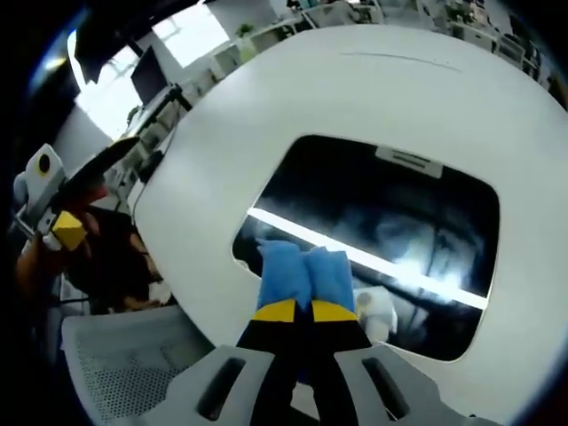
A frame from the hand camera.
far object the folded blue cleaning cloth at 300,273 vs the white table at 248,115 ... white table
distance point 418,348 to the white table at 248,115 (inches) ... 15
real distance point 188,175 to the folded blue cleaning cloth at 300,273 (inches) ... 11
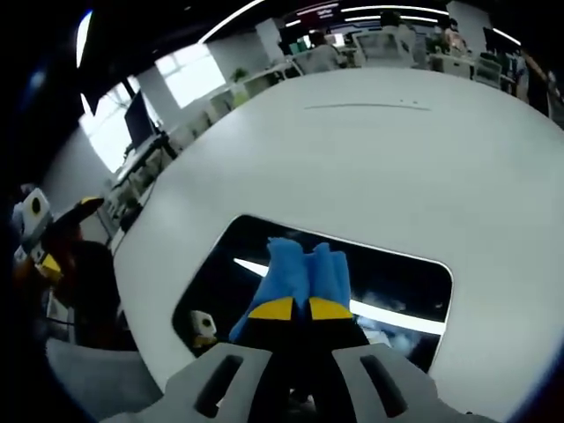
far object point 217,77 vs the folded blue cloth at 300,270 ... point 217,77
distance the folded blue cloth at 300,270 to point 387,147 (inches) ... 8
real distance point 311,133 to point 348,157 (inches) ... 4
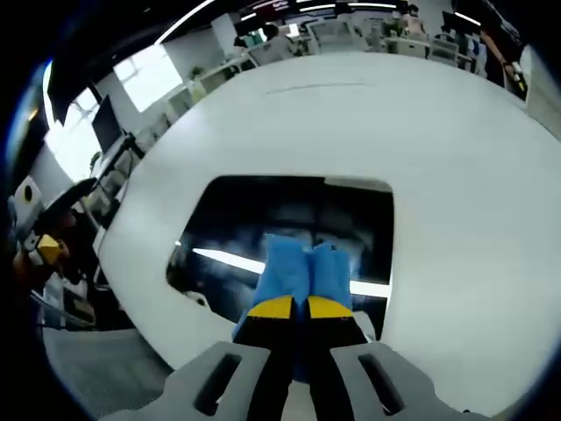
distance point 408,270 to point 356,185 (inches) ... 4
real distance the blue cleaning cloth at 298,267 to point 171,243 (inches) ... 7
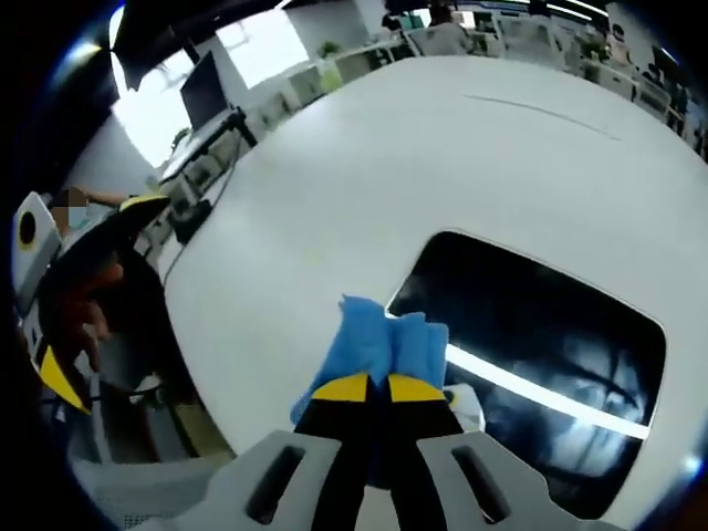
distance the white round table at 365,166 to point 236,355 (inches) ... 9
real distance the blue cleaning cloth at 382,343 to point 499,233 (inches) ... 5
